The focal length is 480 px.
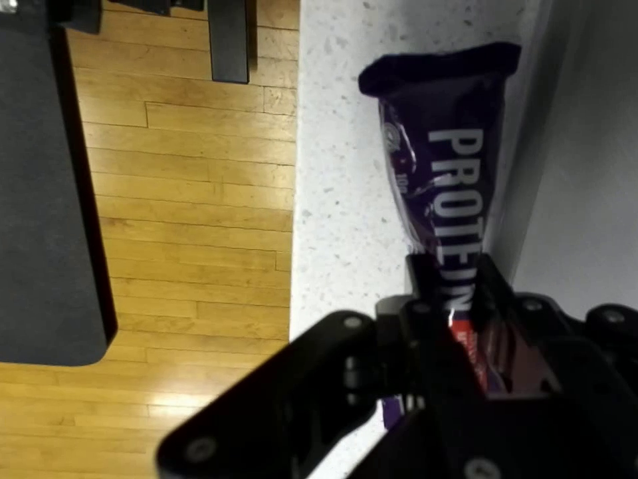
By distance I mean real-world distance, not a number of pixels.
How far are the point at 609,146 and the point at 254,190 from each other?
40.71 inches

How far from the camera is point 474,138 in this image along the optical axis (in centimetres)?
13.4

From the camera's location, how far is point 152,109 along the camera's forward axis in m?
1.097

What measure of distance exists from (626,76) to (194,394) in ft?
5.045

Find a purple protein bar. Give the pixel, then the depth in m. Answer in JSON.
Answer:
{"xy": [447, 165], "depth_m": 0.137}

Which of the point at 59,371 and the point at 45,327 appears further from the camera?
the point at 59,371

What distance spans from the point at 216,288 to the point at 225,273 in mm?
56

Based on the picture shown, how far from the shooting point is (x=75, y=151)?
226 millimetres

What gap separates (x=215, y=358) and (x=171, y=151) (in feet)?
2.069

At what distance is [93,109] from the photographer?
3.627 feet

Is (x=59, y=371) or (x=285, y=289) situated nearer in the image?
(x=285, y=289)

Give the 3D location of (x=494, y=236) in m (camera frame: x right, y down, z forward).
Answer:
(0.079, -0.001, 0.214)

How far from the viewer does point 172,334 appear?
1.414 metres

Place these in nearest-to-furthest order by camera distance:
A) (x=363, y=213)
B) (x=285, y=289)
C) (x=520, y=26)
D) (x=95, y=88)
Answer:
(x=520, y=26) < (x=363, y=213) < (x=95, y=88) < (x=285, y=289)

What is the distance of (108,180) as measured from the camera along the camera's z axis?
119.0 cm

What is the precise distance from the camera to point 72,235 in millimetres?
245

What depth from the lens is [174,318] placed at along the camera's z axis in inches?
54.49

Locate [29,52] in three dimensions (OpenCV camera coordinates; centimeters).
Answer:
(-11.3, -7.3, 20.1)
